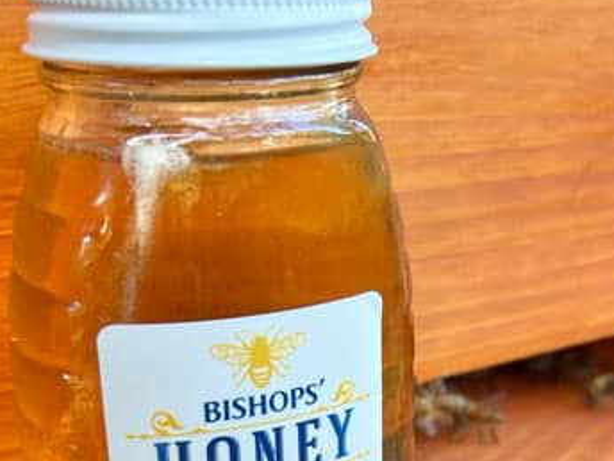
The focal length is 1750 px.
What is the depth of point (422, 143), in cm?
38.0
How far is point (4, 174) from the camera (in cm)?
32.6
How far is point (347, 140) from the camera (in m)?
0.310
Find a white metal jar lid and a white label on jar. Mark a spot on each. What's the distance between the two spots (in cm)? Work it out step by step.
White metal jar lid: pixel (197, 18), depth ≈ 27.8 cm
White label on jar: pixel (243, 447), depth ≈ 30.5 cm
Gap across the image ≈ 7.0 cm
Depth gap = 30.5 − 27.8 = 2.7 cm
Total distance = √(gap across the image² + depth gap²) = √(7.0² + 2.7²) = 7.5 cm
